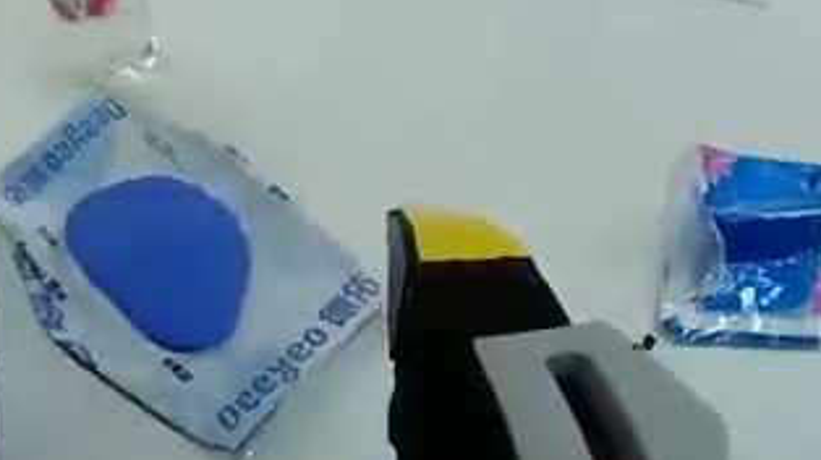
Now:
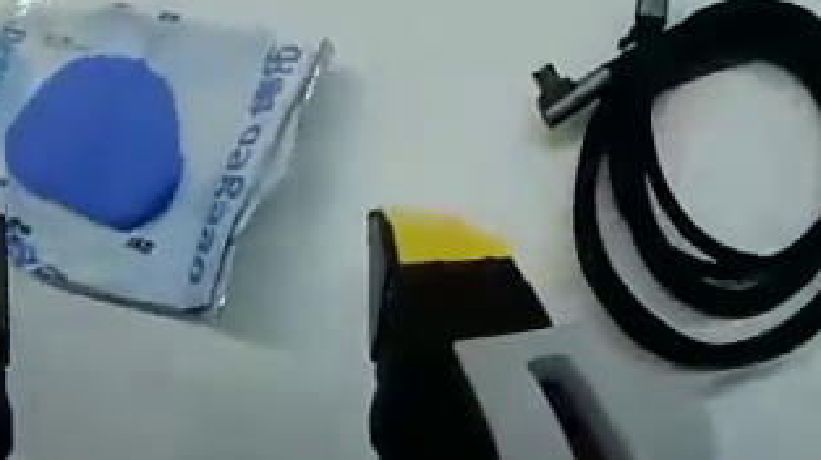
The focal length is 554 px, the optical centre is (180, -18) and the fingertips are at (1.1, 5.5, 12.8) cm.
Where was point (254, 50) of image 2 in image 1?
[340, 267]
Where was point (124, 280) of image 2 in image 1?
[152, 391]
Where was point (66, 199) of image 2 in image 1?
[114, 293]
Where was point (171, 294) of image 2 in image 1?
[197, 423]
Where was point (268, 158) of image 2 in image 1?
[324, 362]
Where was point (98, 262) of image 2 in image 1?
[130, 363]
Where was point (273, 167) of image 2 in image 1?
[325, 370]
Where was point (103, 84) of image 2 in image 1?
[189, 214]
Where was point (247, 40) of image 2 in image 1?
[338, 256]
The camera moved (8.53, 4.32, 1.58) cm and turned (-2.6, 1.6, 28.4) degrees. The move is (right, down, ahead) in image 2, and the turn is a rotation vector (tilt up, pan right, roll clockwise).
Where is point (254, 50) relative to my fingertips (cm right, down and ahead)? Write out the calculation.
Match in image 1: (340, 267)
Lens distortion: too large to triangulate
Estimated depth ≈ 20.5 cm
Right of the camera = (x − centre x) × depth ÷ focal length = (254 − 180) × 20.5 ÷ 554 = 2.7 cm
Down from the camera = (y − centre y) × depth ÷ focal length = (50 − (-18)) × 20.5 ÷ 554 = 2.5 cm
From the fingertips = (right, down, depth) − fingertips = (2.7, 2.5, 20.5) − (1.1, 5.5, 12.8) = (1.6, -3.0, 7.7) cm
If I closed now, would that point be between the fingertips? no
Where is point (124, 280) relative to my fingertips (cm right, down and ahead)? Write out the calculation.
Match in image 1: (152, 391)
Lens distortion: too large to triangulate
Estimated depth ≈ 18.1 cm
Right of the camera ≈ -2.1 cm
Down from the camera ≈ 11.0 cm
From the fingertips = (right, down, depth) − fingertips = (-2.1, 11.0, 18.1) − (1.1, 5.5, 12.8) = (-3.2, 5.5, 5.3) cm
If I closed now, would that point be between the fingertips? no
